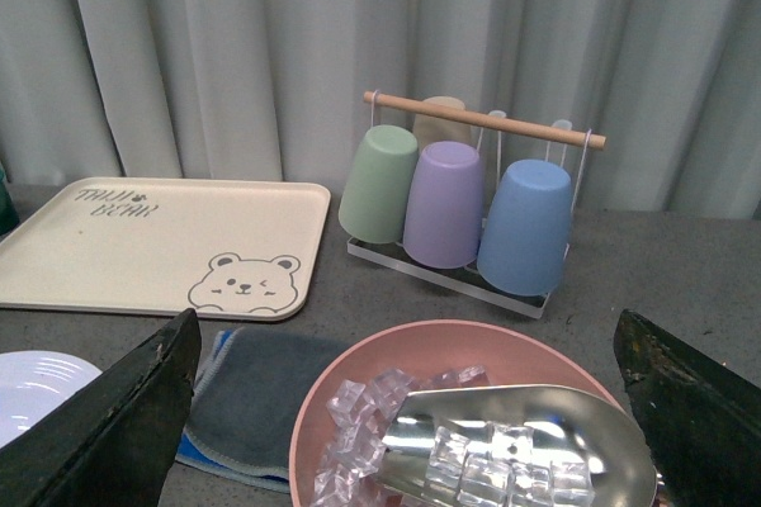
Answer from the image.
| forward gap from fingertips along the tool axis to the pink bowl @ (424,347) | 0.19 metres |
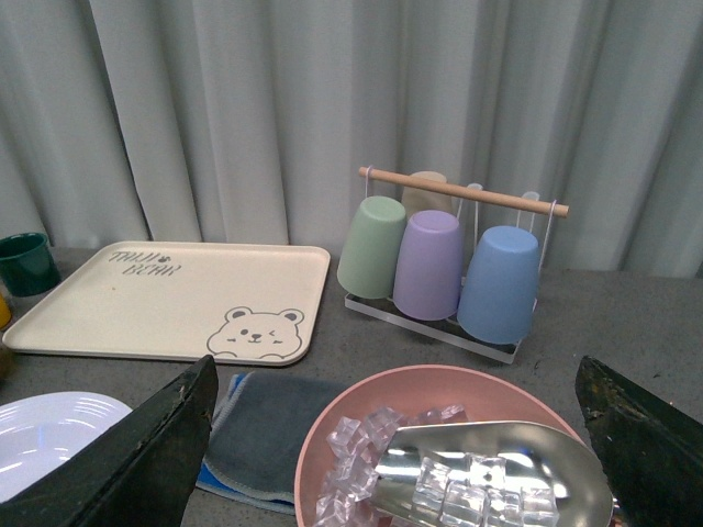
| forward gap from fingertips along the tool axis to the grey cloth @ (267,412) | 0.22 metres |
